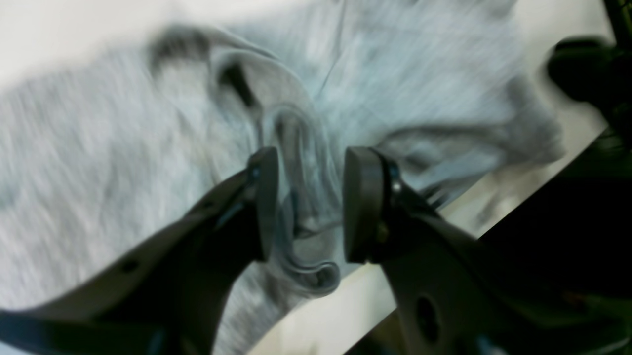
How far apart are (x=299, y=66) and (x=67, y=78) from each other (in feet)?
0.400

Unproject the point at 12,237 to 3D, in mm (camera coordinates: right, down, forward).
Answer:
(-150, 28, 127)

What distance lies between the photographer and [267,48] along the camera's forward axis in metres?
0.163

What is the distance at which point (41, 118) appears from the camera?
0.131 metres

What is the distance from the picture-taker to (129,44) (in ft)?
0.473

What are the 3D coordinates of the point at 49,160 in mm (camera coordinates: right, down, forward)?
(-136, -10, 132)

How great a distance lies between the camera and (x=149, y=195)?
149mm

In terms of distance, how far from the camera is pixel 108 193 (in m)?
0.142

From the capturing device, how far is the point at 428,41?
0.194m

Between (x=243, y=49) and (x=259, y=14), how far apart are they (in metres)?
0.026

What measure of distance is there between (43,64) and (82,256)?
99 mm

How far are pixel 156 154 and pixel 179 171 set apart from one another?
15 millimetres

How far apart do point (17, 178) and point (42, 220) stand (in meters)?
0.023

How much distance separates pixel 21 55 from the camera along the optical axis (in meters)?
0.127

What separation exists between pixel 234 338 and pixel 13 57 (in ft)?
0.619

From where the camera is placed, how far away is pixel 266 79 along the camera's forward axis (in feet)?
0.517

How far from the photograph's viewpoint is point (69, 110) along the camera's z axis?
13.5cm

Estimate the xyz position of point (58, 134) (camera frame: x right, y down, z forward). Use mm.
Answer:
(-133, -23, 134)
